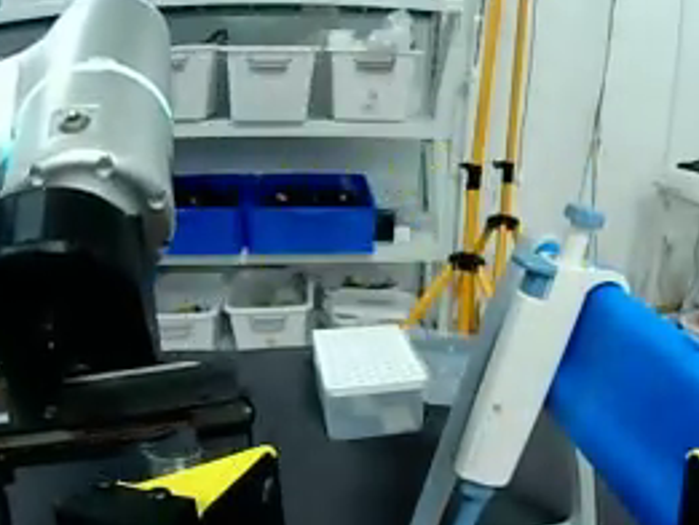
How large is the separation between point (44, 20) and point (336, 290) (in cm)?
160.7

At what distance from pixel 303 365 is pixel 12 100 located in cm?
49.4

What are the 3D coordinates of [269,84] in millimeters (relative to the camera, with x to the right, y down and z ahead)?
(-257, -525, 1632)

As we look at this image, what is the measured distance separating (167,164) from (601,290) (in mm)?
224

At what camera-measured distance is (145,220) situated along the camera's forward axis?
271mm

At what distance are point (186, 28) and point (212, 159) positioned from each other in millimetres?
555

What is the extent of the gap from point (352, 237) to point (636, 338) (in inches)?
64.07

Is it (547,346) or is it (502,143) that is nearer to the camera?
(547,346)

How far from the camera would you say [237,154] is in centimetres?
229.8

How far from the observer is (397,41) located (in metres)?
1.542

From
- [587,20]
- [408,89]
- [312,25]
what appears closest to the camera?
[408,89]

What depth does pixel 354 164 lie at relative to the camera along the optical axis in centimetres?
234.9

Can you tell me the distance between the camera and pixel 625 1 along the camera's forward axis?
2.201 meters

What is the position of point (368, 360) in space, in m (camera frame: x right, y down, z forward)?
(0.018, 0.102, 0.591)

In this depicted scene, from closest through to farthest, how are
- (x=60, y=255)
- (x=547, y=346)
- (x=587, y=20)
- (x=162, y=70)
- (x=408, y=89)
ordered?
(x=60, y=255) → (x=547, y=346) → (x=162, y=70) → (x=408, y=89) → (x=587, y=20)

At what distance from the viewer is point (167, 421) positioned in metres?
0.204

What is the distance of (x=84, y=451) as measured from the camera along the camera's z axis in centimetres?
20.4

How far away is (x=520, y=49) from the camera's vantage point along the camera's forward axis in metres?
1.848

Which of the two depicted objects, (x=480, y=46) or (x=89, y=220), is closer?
(x=89, y=220)

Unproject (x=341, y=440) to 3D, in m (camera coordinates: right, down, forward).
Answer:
(-0.013, 0.181, 0.561)

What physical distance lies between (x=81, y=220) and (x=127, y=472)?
416 mm

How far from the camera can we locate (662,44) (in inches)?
89.65
